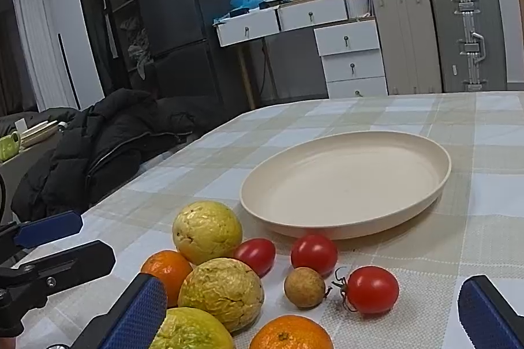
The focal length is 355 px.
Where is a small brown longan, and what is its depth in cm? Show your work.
Position in the image: (305, 288)
Opposite edges: (289, 272), (319, 303)
Span in the image = √((319 − 289)² + (303 − 272)²) = 43 px
Physical span ≈ 2.7 cm
Distance from the camera = focal length × physical span / span in the image = 355 × 2.7 / 43 = 22.3 cm
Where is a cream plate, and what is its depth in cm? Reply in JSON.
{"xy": [435, 158], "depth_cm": 34.4}
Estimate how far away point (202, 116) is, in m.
1.105
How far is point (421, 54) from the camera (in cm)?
183.8
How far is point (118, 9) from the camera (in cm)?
240.1
